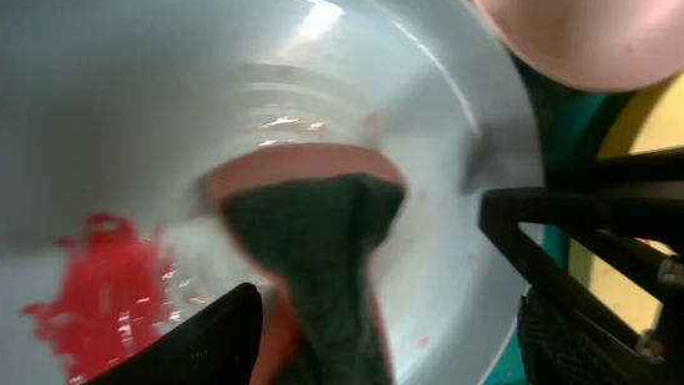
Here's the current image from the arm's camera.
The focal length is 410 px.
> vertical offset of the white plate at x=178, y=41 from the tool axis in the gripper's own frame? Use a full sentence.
The up/down move of the end effector in its own frame that lines it up with the white plate at x=178, y=41 is 5.4 cm up.
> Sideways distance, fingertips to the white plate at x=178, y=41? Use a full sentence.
For the fingers to line up with the white plate at x=178, y=41, the hand should shift 5.4 cm left.
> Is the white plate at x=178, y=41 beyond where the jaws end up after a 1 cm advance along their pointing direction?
Yep.
